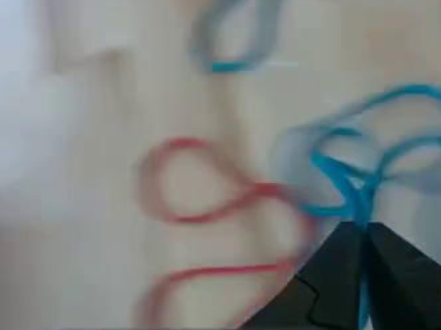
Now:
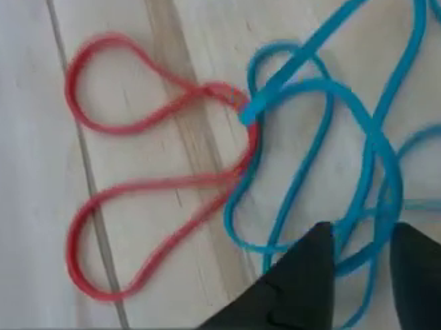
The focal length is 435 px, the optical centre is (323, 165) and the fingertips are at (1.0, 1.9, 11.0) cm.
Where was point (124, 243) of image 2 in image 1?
[194, 318]
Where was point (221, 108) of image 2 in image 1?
[281, 205]
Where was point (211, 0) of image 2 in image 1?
[272, 110]
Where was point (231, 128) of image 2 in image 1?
[290, 222]
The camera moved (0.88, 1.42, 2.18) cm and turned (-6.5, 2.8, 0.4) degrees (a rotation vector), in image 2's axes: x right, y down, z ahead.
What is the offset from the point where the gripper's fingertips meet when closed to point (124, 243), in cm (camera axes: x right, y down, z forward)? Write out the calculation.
In image 1: (194, 318)
Lens distortion: small
Corrected for the turn = (194, 318) rotated by (6.5, -2.8, -0.4) degrees = (176, 267)
Disparity in x = 176 - 124 = 52 px
Pixels from centre = 176 - 323 = -147 px
Depth = (focal length * move right - pixels from centre * move ahead) / disparity = (435 * 0.88 - (-147) * 2.18) / 52 = (382.8 - (-320.46)) / 52 = 703.26 / 52 = 13.5 cm
Right of the camera = (x - centre x) * depth / focal length = (124 - 323) * 13.5 / 435 = -6.2 cm
Down from the camera = (y - centre y) * depth / focal length = (243 - 165) * 13.5 / 435 = 2.4 cm
Offset = (right, down, depth) - fingertips = (-6.2, 2.4, 13.5) - (1.0, 1.9, 11.0) = (-7.2, 0.5, 2.5) cm
Between the fingers? no
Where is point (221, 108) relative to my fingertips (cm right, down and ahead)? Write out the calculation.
In image 1: (281, 205)
Lens distortion: small
Corrected for the turn = (281, 205) rotated by (6.5, -2.8, -0.4) degrees = (260, 156)
Disparity in y = 156 - 108 = 48 px
Pixels from centre = 156 - 165 = -9 px
Depth = (focal length * move down - pixels from centre * move ahead) / disparity = (435 * 1.42 - (-9) * 2.18) / 48 = (617.7 - (-19.62)) / 48 = 637.32 / 48 = 13.3 cm
Right of the camera = (x - centre x) * depth / focal length = (221 - 323) * 13.3 / 435 = -3.1 cm
Down from the camera = (y - centre y) * depth / focal length = (108 - 165) * 13.3 / 435 = -1.7 cm
Offset = (right, down, depth) - fingertips = (-3.1, -1.7, 13.3) - (1.0, 1.9, 11.0) = (-4.1, -3.6, 2.3) cm
Between the fingers? no
